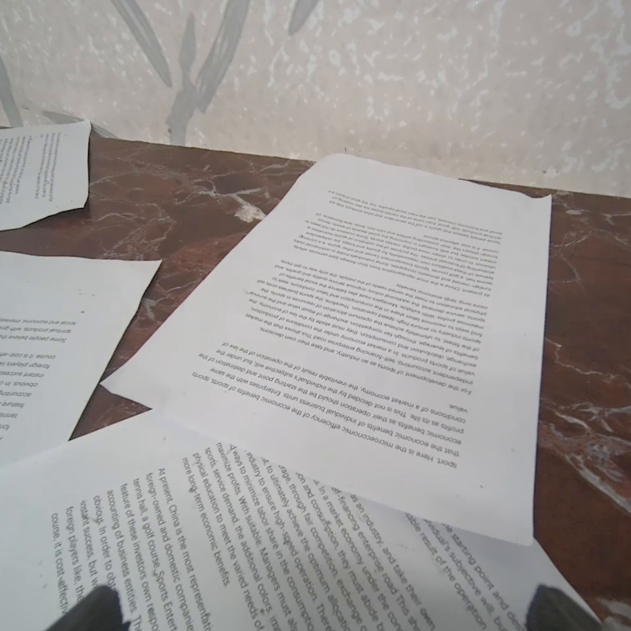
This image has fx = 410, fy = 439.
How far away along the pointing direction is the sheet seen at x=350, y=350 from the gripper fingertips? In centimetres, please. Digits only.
15
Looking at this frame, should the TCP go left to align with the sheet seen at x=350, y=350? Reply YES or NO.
NO
